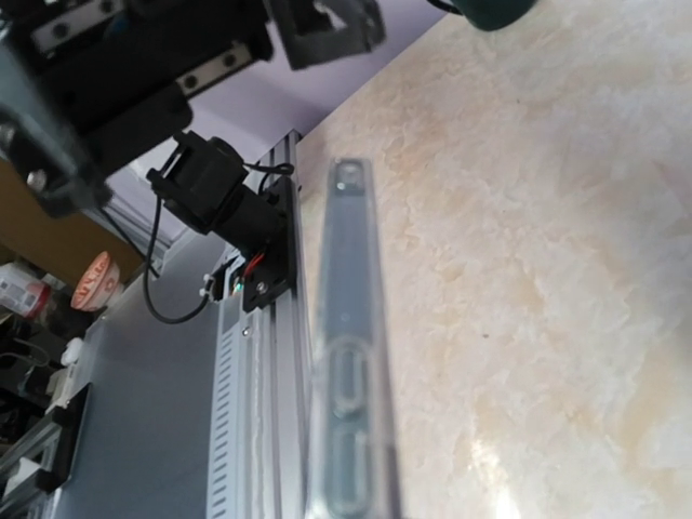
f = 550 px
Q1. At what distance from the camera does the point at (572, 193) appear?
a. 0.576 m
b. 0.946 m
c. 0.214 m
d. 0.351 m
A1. d

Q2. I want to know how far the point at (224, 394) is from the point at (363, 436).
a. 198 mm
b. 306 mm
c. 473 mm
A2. c

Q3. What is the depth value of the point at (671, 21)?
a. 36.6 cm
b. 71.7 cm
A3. a

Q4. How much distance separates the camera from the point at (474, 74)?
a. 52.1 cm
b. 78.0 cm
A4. a

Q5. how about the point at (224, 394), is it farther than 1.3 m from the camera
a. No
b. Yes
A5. a

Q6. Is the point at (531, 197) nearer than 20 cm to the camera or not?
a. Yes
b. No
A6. b

